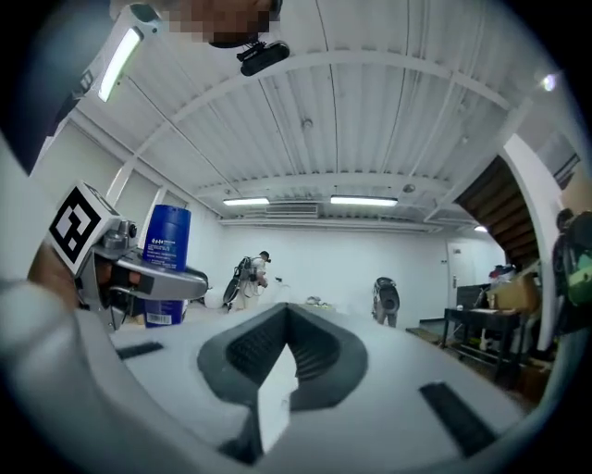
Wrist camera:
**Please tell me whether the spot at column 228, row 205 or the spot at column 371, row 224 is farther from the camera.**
spot at column 228, row 205

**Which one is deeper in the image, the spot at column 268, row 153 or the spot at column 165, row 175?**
spot at column 165, row 175

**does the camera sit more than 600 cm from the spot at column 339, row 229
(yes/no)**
No

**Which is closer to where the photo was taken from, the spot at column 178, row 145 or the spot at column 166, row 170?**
spot at column 178, row 145

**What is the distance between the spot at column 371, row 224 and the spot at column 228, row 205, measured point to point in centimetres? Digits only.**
377

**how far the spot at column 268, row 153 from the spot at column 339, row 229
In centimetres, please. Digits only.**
241

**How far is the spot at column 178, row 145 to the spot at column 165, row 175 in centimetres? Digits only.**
124

